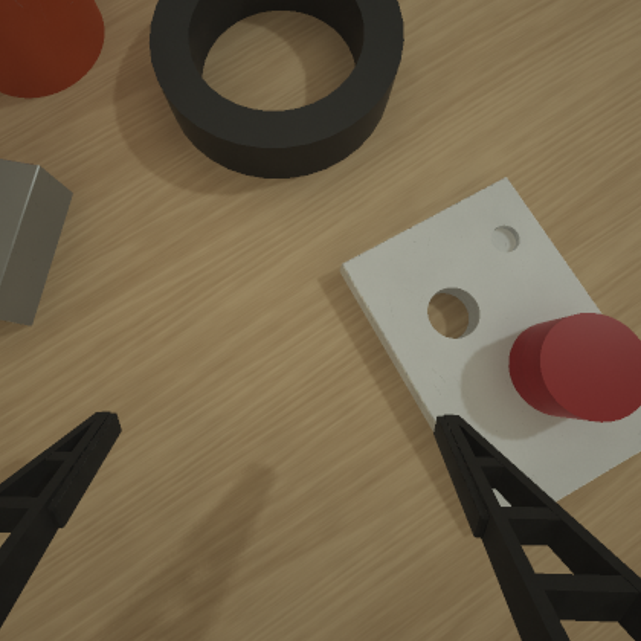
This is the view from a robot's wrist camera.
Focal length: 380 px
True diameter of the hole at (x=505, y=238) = 1.2 centimetres
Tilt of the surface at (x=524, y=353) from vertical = 0 degrees
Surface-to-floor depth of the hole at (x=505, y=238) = 0.3 centimetres
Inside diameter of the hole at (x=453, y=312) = 2.1 centimetres
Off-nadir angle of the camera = 10 degrees
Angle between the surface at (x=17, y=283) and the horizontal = 90 degrees
